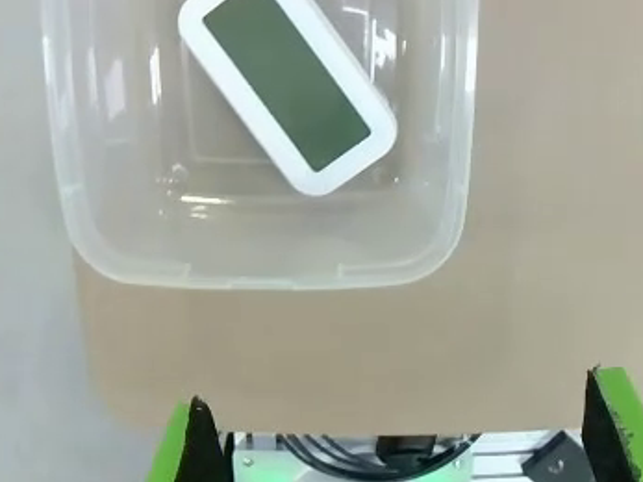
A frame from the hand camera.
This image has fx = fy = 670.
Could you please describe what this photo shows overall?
A clear plastic container sits on a tan surface, holding a white rectangular device with a blank, dark greenish screen. Green and black gripper fingers reach in from the lower corners. Some black cables and other equipment can be seen along the bottom edge.

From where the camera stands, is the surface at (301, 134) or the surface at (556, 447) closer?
surface at (301, 134)

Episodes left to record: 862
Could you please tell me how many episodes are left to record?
There are 862 episodes left to record.

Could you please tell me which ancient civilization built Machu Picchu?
Machu Picchu was built by the Inca civilization in the 15th century.

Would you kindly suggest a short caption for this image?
White device in a clear plastic container

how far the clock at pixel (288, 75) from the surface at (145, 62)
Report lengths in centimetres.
10.5

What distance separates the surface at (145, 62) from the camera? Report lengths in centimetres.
40.5

